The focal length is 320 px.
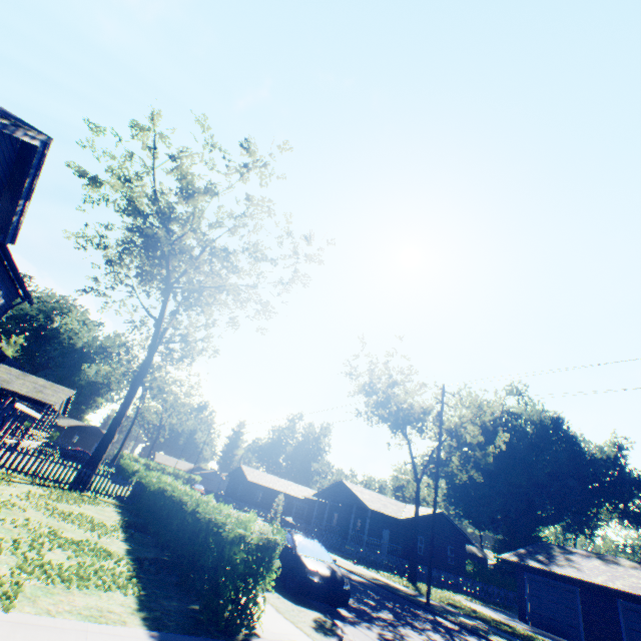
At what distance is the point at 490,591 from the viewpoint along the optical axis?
3145 centimetres

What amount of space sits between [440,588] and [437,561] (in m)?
8.09

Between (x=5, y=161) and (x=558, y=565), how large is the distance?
119 feet

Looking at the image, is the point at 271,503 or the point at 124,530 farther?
the point at 271,503

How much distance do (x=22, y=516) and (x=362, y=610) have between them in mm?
11385

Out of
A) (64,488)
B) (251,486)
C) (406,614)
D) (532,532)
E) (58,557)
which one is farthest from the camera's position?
(251,486)

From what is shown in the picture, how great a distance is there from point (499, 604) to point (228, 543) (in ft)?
123

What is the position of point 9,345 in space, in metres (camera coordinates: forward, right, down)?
(71.56, -69.44, 5.48)

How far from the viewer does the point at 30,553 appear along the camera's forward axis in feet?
22.9

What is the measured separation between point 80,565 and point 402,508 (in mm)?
38502

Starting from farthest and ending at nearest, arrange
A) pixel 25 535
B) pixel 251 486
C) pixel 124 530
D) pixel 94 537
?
pixel 251 486 > pixel 124 530 > pixel 94 537 > pixel 25 535

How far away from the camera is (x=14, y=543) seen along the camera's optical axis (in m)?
7.09

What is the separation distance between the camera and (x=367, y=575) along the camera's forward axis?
20219mm

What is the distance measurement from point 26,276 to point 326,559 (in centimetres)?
7649

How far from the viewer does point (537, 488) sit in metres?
44.3

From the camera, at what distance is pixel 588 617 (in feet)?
66.6

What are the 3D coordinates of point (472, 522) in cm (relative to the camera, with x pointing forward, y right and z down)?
(4722, 2236, 2973)

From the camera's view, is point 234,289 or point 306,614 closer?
point 306,614

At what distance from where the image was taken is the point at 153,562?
9.02 metres

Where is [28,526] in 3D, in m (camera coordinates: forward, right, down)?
(8.65, -7.88, 5.55)

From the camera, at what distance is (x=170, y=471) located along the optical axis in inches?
3009

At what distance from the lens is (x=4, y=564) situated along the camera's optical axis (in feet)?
19.9

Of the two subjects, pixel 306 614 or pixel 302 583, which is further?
pixel 302 583
